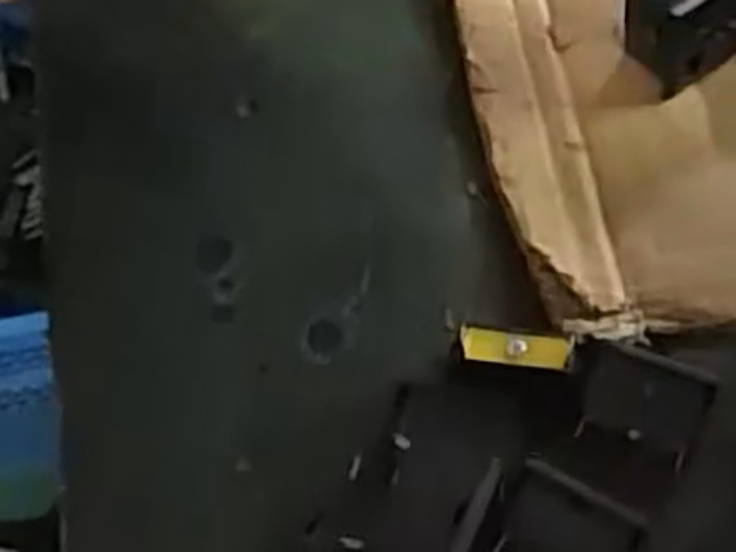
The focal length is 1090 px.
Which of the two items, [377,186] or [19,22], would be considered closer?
[377,186]

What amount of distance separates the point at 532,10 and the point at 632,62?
0.038m

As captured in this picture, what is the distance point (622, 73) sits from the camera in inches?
14.03

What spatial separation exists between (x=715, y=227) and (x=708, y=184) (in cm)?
1.6

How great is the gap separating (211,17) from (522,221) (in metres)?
0.124

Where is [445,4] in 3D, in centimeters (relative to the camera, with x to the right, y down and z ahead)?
(2.6, -9.3, 37.0)

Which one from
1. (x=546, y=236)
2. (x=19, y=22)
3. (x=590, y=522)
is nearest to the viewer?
(x=590, y=522)

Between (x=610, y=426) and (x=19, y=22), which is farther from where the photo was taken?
(x=19, y=22)

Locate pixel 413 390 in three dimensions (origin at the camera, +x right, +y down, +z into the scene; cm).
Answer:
(1.3, 3.0, 30.1)

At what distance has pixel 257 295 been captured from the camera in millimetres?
330

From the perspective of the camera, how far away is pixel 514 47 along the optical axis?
0.359 metres

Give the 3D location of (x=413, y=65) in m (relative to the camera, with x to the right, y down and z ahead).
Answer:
(0.015, -0.070, 0.363)

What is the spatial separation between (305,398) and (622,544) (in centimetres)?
9.4

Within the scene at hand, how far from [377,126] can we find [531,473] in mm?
126

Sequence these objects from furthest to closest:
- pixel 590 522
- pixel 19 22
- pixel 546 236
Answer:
pixel 19 22, pixel 546 236, pixel 590 522

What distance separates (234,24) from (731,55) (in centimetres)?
16.6

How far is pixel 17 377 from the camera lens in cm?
89.0

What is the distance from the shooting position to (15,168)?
3.255 ft

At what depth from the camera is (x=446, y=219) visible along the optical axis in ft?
1.119

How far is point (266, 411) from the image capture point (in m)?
0.313

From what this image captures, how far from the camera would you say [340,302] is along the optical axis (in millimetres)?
327

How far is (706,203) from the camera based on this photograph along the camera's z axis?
33.2 cm
